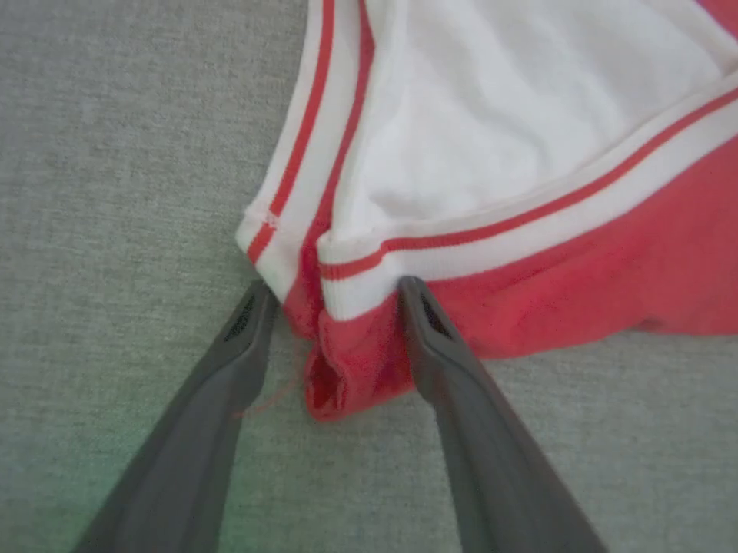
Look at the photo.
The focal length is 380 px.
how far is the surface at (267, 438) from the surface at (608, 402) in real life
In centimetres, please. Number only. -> 9
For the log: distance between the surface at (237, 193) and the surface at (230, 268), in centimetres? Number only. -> 2
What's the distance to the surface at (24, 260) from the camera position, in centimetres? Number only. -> 8
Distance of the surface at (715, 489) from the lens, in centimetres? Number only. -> 11
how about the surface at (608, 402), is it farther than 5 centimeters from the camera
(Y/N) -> Y
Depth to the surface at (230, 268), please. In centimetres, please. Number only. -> 9
